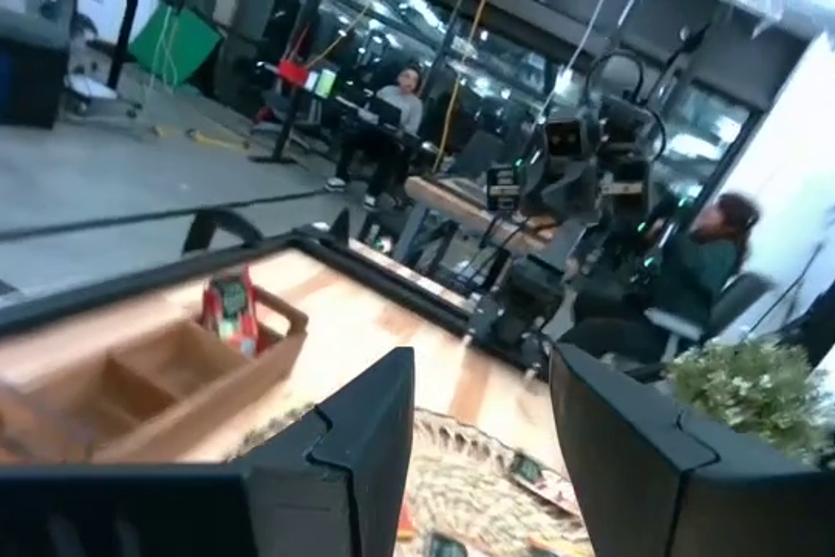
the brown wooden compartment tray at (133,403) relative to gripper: 0.219 m to the left / 0.136 m down / 0.193 m forward
